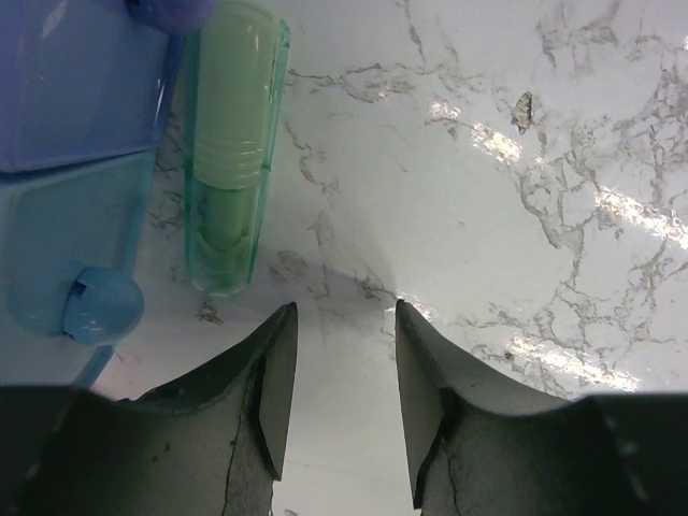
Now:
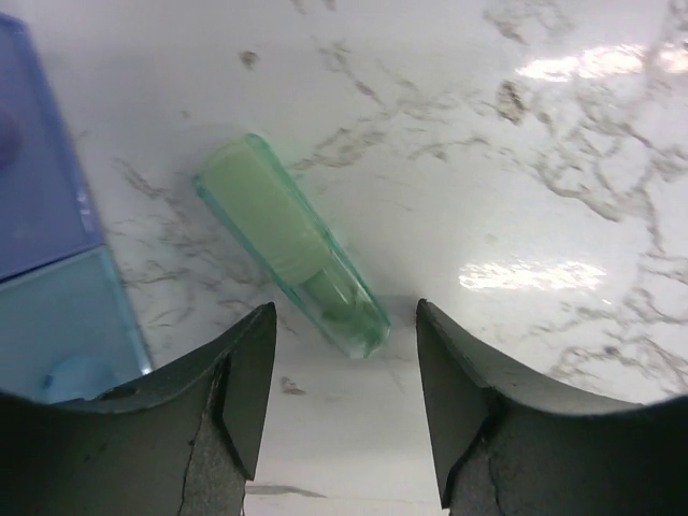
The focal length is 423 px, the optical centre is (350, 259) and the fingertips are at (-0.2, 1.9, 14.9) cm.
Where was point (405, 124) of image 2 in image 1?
[435, 88]
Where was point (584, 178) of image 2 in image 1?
[548, 202]
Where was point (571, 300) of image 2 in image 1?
[498, 303]
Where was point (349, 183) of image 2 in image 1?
[361, 120]
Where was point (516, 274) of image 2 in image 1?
[466, 265]
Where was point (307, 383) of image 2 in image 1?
[230, 314]
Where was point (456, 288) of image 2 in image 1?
[414, 261]
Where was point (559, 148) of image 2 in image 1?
[542, 169]
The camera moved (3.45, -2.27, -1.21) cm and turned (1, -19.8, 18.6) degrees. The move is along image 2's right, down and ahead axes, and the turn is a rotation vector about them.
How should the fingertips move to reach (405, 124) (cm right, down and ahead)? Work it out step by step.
In image 1: (435, 88)
Lens distortion: small
Corrected for the turn = (435, 88) rotated by (-1, 19.8, -18.6) degrees = (532, 32)
Disparity in x = 532 − 405 = 127 px
Pixels from centre = 532 − 350 = 182 px
Depth = (focal length × move right − pixels from centre × move ahead) ÷ disparity = (423 × 3.45 − 182 × (-1.21)) ÷ 127 = (1459.35 − (-220.22)) ÷ 127 = 1679.57 ÷ 127 = 13.2 cm
Right of the camera = (x − centre x) × depth ÷ focal length = (405 − 350) × 13.2 ÷ 423 = 1.7 cm
Down from the camera = (y − centre y) × depth ÷ focal length = (124 − 259) × 13.2 ÷ 423 = -4.2 cm
Offset = (right, down, depth) − fingertips = (1.7, -4.2, 13.2) − (-0.2, 1.9, 14.9) = (1.9, -6.1, -1.7) cm
Between the fingers? no
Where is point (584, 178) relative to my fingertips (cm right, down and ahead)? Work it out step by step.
In image 1: (548, 202)
Lens distortion: small
Corrected for the turn = (548, 202) rotated by (-1, 19.8, -18.6) degrees = (727, 92)
Disparity in x = 727 − 584 = 143 px
Pixels from centre = 727 − 350 = 377 px
Depth = (focal length × move right − pixels from centre × move ahead) ÷ disparity = (423 × 3.45 − 377 × (-1.21)) ÷ 143 = (1459.35 − (-456.17)) ÷ 143 = 1915.52 ÷ 143 = 13.4 cm
Right of the camera = (x − centre x) × depth ÷ focal length = (584 − 350) × 13.4 ÷ 423 = 7.4 cm
Down from the camera = (y − centre y) × depth ÷ focal length = (178 − 259) × 13.4 ÷ 423 = -2.6 cm
Offset = (right, down, depth) − fingertips = (7.4, -2.6, 13.4) − (-0.2, 1.9, 14.9) = (7.6, -4.5, -1.5) cm
Between the fingers? no
